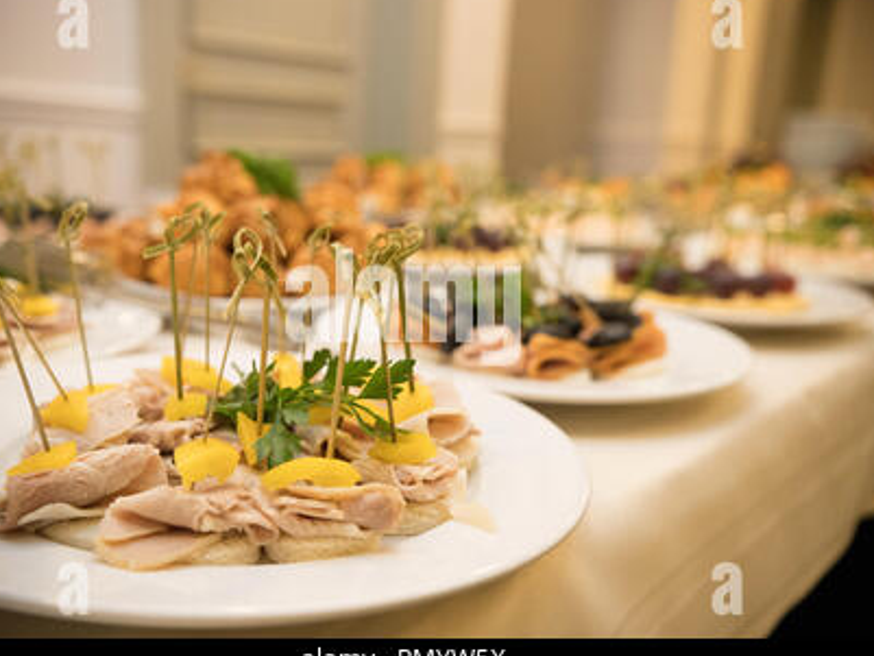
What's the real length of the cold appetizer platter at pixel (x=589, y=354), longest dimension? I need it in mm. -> 263 mm
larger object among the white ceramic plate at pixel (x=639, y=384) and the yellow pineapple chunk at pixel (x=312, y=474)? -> the white ceramic plate
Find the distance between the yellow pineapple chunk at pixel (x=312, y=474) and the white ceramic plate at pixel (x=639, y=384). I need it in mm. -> 277 mm
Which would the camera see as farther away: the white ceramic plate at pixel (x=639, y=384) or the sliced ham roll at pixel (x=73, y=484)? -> the white ceramic plate
